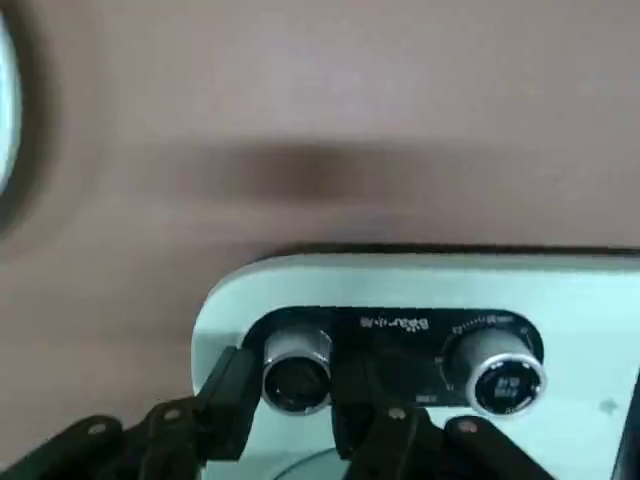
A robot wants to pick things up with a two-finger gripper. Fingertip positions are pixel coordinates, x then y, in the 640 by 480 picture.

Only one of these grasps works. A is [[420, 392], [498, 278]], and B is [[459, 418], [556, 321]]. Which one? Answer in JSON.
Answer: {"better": "B", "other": "slips"}

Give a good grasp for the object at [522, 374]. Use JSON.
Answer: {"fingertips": [[430, 398], [544, 328]]}

